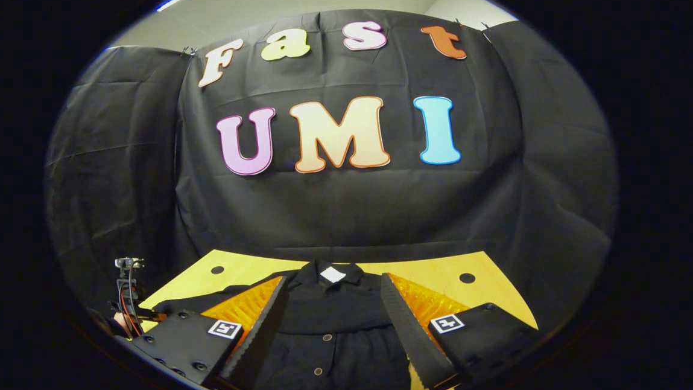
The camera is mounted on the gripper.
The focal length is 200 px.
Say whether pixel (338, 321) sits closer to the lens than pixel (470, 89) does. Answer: yes
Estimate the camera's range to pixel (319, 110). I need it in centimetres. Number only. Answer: 70.5
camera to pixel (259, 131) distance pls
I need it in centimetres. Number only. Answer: 71.4
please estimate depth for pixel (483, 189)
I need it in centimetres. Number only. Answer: 70.8
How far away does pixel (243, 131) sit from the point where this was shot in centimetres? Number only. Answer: 72.7
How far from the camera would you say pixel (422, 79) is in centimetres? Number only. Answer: 65.4
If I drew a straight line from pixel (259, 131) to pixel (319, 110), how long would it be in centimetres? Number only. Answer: 25.9
